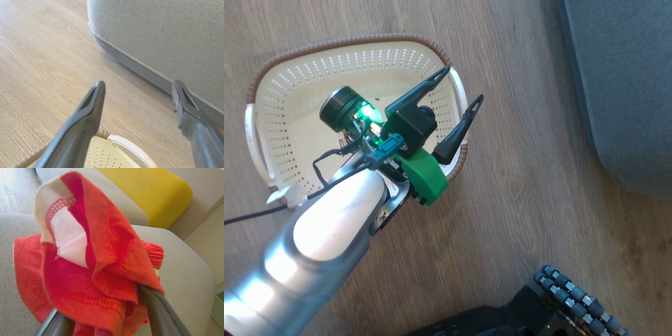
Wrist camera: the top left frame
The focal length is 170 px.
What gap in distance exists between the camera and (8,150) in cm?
42.5

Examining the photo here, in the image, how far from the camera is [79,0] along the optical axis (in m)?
0.85

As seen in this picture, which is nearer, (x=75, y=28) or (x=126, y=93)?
(x=126, y=93)

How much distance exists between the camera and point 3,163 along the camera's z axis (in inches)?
16.13

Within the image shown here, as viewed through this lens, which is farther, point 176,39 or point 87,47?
point 87,47

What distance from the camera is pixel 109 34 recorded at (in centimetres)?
46.8

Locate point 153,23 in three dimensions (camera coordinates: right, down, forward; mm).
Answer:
(91, -135, 356)

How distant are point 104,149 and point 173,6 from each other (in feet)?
0.99

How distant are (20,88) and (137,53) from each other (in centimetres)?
33.8

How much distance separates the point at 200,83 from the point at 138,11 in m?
0.22

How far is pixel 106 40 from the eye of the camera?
49.4cm

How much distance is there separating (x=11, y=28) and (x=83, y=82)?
0.37 meters

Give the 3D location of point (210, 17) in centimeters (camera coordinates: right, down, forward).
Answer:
(18.2, -12.2, 27.7)

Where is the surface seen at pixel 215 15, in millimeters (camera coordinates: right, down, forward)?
(188, -125, 271)

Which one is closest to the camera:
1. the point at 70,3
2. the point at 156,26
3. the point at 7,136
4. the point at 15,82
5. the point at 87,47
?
the point at 156,26

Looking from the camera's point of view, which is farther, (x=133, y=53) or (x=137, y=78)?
(x=137, y=78)

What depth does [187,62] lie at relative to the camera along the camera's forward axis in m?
0.35

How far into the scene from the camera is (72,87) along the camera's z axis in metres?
0.54

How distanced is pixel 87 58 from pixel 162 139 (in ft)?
1.19

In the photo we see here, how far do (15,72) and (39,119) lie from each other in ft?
0.59

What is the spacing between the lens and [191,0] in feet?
0.94

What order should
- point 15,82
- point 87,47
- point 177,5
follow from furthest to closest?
point 87,47
point 15,82
point 177,5

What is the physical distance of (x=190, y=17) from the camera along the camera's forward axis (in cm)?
29.9
